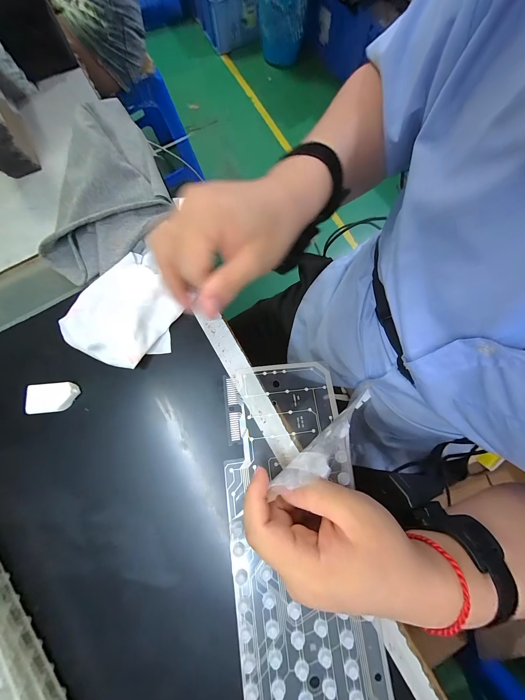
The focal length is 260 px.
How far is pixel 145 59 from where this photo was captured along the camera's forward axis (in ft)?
2.63

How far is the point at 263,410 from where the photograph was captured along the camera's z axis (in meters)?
0.23

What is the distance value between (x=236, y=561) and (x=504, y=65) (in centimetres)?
36.8

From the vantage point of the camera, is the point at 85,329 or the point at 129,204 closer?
the point at 85,329

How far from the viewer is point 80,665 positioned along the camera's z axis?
20.6 cm

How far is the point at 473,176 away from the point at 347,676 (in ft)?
1.22

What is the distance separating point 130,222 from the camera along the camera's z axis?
0.864 ft

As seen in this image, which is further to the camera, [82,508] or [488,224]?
[82,508]

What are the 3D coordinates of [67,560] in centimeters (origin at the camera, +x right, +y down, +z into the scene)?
(-16.4, 17.7, 21.6)

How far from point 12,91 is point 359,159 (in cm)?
39.9

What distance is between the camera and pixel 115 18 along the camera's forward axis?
0.67m

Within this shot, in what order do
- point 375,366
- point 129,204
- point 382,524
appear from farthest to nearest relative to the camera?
point 375,366 → point 129,204 → point 382,524

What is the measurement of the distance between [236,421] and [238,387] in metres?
0.03

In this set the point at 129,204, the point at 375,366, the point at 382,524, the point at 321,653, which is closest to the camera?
the point at 382,524

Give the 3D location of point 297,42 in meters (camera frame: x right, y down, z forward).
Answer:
(0.217, -1.896, 1.581)

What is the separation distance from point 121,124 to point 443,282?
0.38m

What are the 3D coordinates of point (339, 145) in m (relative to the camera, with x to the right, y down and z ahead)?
(0.073, -0.195, 0.245)

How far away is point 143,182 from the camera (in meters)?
0.27

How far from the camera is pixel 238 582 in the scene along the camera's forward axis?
0.20 meters

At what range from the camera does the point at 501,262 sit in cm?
16.7

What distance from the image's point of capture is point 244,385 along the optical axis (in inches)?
9.41

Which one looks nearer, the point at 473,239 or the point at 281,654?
the point at 473,239

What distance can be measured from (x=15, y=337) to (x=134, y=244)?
0.15m
